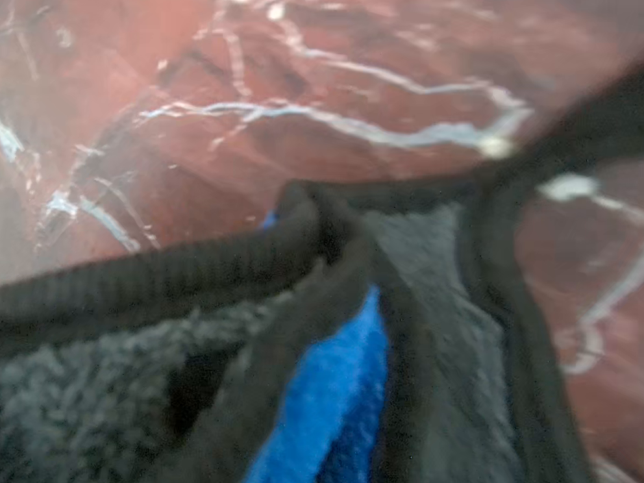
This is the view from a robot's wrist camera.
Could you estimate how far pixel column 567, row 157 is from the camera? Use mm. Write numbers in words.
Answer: one hundred three millimetres
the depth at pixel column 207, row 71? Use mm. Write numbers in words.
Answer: one hundred fifteen millimetres
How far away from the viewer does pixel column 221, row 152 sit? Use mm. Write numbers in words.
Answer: one hundred eighteen millimetres
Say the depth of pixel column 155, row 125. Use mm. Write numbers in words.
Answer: one hundred twenty-one millimetres
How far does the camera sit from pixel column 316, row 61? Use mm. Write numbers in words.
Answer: one hundred nine millimetres
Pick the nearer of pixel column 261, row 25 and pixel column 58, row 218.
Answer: pixel column 261, row 25
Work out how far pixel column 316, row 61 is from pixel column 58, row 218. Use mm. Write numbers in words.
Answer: ninety-nine millimetres
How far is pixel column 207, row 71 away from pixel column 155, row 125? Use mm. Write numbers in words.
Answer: twenty-two millimetres
